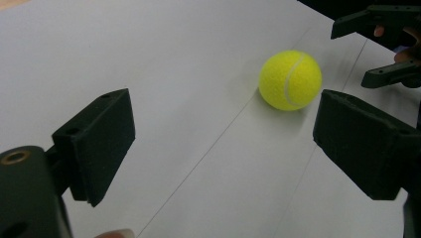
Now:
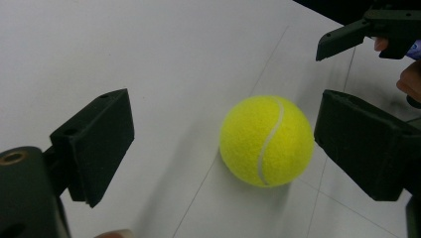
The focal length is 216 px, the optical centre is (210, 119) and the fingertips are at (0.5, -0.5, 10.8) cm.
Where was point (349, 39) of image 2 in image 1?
[355, 24]
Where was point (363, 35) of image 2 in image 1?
[366, 21]
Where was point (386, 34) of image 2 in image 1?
[382, 22]
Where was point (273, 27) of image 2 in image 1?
[298, 26]
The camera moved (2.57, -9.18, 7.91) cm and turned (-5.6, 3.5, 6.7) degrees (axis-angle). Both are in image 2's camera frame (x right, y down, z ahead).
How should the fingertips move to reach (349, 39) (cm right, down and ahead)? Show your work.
Same point in image 1: (355, 24)
Lens distortion: small
Without the rotation = (355, 24) rotated by (5.6, -3.5, -6.7) degrees = (330, -14)
Shift in y = -14 - 39 = -53 px
Pixels from centre = -14 - 119 = -133 px
Depth = (focal length × move down - pixels from centre × move ahead) / shift = (216 × (-9.18) - (-133) × 7.91) / (-53) = (-1982.88 - (-1052.03)) / (-53) = -930.85 / (-53) = 17.6 cm
Right of the camera = (x - centre x) × depth / focal length = (349 - 210) × 17.6 / 216 = 11.3 cm
Down from the camera = (y - centre y) × depth / focal length = (39 - 119) × 17.6 / 216 = -6.5 cm
Offset = (right, down, depth) - fingertips = (11.3, -6.5, 17.6) - (0.5, -0.5, 10.8) = (10.8, -6.0, 6.8) cm
Between the fingers? no
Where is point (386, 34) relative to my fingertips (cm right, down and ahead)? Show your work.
Same point in image 1: (382, 22)
Lens distortion: small
Without the rotation = (382, 22) rotated by (5.6, -3.5, -6.7) degrees = (356, -19)
Shift in y = -19 - 34 = -53 px
Pixels from centre = -19 - 119 = -138 px
Depth = (focal length × move down - pixels from centre × move ahead) / shift = (216 × (-9.18) - (-138) × 7.91) / (-53) = (-1982.88 - (-1091.58)) / (-53) = -891.3 / (-53) = 16.8 cm
Right of the camera = (x - centre x) × depth / focal length = (386 - 210) × 16.8 / 216 = 13.7 cm
Down from the camera = (y - centre y) × depth / focal length = (34 - 119) × 16.8 / 216 = -6.6 cm
Offset = (right, down, depth) - fingertips = (13.7, -6.6, 16.8) - (0.5, -0.5, 10.8) = (13.2, -6.1, 6.0) cm
Between the fingers? no
